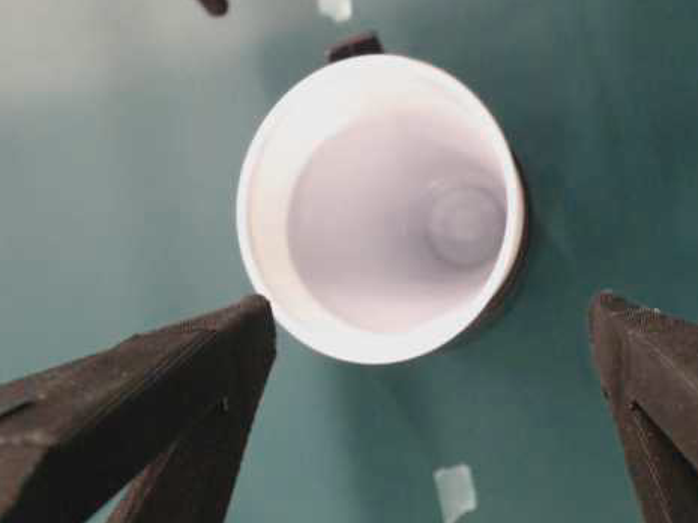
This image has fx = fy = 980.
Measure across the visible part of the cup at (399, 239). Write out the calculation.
True span ≈ 8.1 cm
Opposite edges: (291, 87), (464, 331)
Span in pixels = sqrt((464 - 291)^2 + (331 - 87)^2) = 299 px
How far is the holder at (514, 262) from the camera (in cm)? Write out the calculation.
True span ≈ 8.1 cm
Opposite edges: (288, 90), (467, 329)
Span in pixels = sqrt((467 - 288)^2 + (329 - 90)^2) = 299 px
Distance from the camera = focal length * true span / span in pixels = 980 * 8.1 / 299 = 26.5 cm
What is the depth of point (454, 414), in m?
0.335
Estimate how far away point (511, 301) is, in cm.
33.8
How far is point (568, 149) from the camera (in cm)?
34.3
